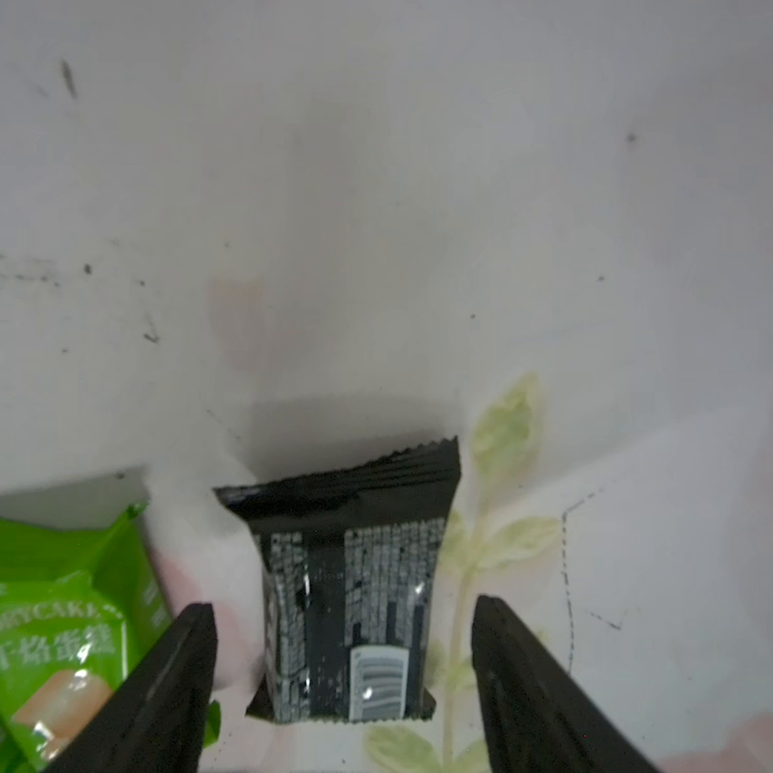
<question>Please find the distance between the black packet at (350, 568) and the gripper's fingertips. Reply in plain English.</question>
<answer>From the end effector fingertips to the black packet at (350, 568) it is 1.1 cm.</answer>
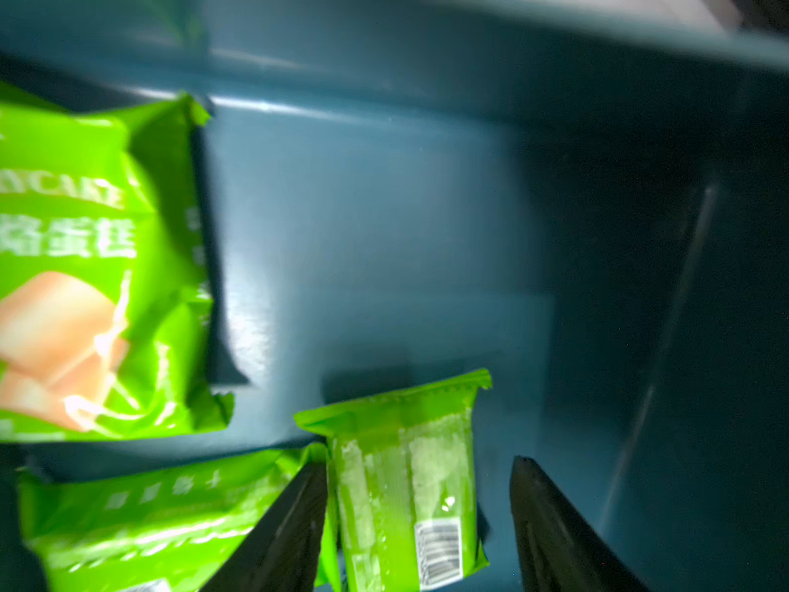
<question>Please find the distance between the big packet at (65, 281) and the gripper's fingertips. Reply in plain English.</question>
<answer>From the end effector fingertips to the big packet at (65, 281) it is 9.4 cm.</answer>
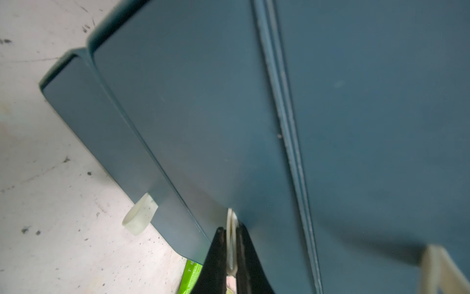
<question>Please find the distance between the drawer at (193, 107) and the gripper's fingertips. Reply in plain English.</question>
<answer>From the end effector fingertips to the drawer at (193, 107) it is 7.4 cm.</answer>
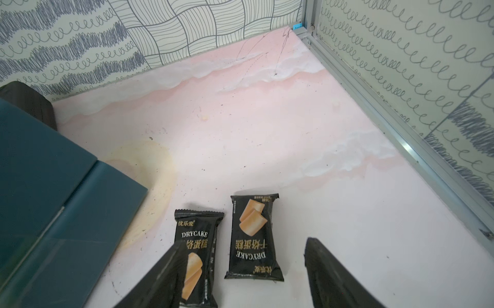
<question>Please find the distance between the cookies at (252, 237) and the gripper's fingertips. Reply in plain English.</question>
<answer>From the end effector fingertips to the cookies at (252, 237) it is 7.7 cm.</answer>
